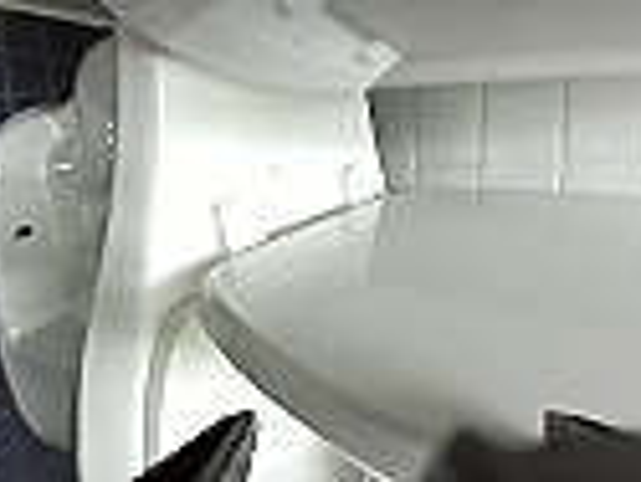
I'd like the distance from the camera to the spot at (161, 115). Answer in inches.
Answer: The camera is 11.4 in from the spot at (161, 115).
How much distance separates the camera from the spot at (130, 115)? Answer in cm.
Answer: Depth: 29.4 cm.
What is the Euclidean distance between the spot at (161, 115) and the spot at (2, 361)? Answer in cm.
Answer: Looks like 50.4 cm.
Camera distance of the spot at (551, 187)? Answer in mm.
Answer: 540 mm.
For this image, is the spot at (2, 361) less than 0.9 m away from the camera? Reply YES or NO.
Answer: YES
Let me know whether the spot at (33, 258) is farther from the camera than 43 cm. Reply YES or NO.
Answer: YES
